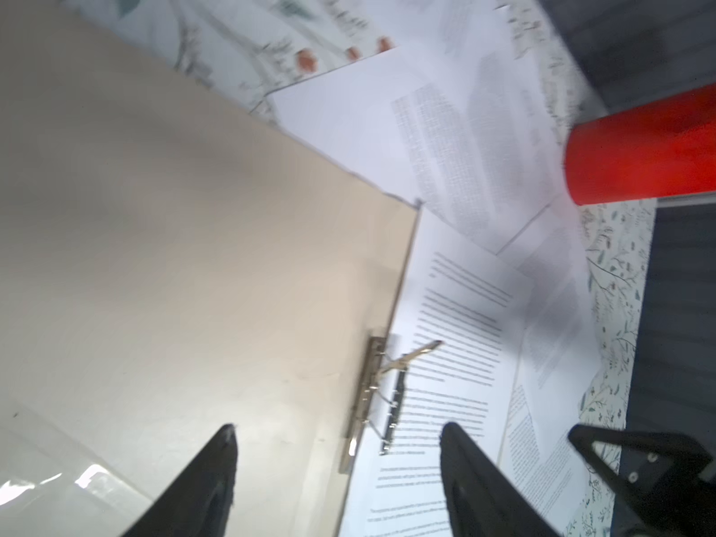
1. If one sentence says the tan folder is not left of centre and another says the tan folder is not right of centre, which sentence is wrong, the first or the second?
[A] the second [B] the first
B
2. If the image were rotated by two quarter turns, would the tan folder sit on the right or left?
[A] left [B] right
B
